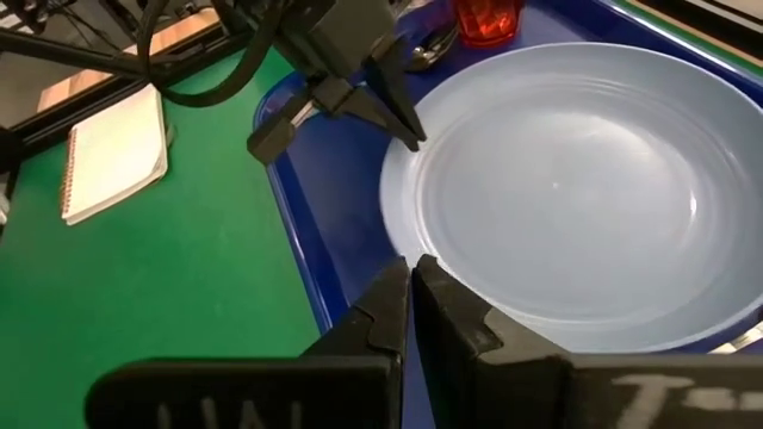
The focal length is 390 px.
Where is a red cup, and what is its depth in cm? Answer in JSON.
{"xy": [481, 28], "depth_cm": 38.2}
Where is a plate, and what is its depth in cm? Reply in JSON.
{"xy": [576, 191], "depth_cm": 27.6}
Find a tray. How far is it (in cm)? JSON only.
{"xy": [324, 173], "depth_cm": 35.9}
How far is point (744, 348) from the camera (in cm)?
20.4
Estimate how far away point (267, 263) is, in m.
0.32
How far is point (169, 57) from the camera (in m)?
0.54
